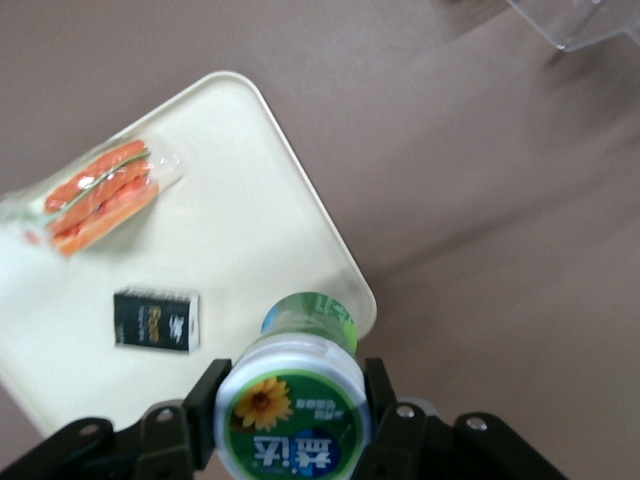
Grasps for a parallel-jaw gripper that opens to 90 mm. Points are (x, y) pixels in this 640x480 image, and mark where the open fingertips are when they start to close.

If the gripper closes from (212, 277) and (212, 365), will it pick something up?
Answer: No

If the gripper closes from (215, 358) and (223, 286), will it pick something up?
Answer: No

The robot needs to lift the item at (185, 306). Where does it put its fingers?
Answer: [[163, 359], [164, 272]]

